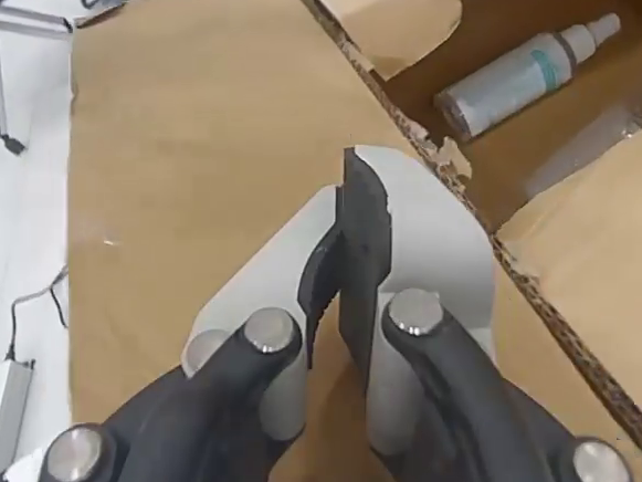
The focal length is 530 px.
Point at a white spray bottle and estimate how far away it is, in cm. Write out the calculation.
Location: (535, 70)
Edge pixels: (446, 121), (620, 19)
Apparent span = √((620 - 446)² + (121 - 19)²) = 202 px
Real span ≈ 14.3 cm
Distance = focal length · real span / apparent span = 530 · 14.3 / 202 = 37.5 cm
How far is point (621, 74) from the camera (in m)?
0.351
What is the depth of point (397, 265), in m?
0.094
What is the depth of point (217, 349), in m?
0.082
